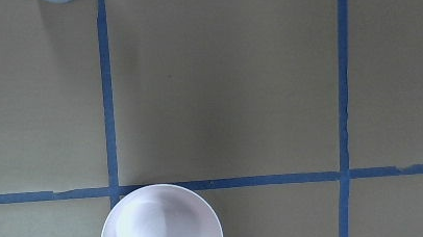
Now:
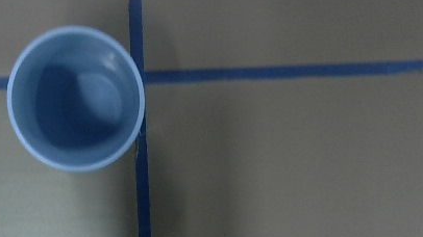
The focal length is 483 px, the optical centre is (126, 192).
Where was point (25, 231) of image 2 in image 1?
[11, 79]
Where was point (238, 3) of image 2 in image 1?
out of view
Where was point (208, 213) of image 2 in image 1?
[155, 60]
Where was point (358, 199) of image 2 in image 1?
[273, 44]
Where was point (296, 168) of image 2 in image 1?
[222, 21]
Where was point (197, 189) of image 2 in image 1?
[145, 41]
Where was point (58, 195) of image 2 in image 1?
[36, 49]
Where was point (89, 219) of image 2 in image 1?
[61, 68]
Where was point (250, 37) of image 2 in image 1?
out of view
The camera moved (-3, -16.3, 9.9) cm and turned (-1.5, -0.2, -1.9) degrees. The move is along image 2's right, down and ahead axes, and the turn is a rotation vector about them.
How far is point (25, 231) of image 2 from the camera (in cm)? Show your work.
Same point in image 1: (11, 79)
Lens distortion: small
Corrected for the turn = (11, 79) rotated by (1.5, 0.2, 1.9) degrees = (16, 62)
Parallax in y = 62 - 231 = -169 px
Pixels from centre = 62 - 192 = -130 px
Depth = (focal length * move down - pixels from centre * move ahead) / parallax = (483 * (-16.3) - (-130) * 9.9) / (-169) = (-7872.9 - (-1287)) / (-169) = -6585.9 / (-169) = 39.0 cm
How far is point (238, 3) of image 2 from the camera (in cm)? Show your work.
Same point in image 1: out of view, so can't triangulate
Estimated depth ~ 36.3 cm
